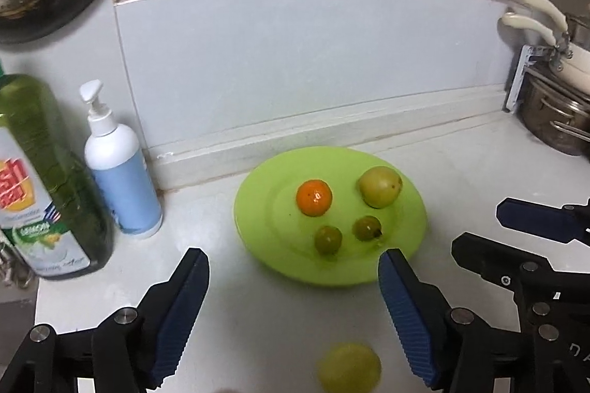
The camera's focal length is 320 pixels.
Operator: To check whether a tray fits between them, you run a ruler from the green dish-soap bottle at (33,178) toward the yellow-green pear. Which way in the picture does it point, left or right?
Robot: right
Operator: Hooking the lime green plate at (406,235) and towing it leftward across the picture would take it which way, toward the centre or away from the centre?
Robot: toward the centre
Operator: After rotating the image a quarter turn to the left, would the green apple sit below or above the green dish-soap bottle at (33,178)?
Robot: above
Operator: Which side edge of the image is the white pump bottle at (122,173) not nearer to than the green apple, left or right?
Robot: right
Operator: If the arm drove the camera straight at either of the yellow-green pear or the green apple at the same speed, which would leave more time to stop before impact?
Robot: the yellow-green pear
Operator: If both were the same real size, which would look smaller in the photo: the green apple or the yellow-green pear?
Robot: the yellow-green pear
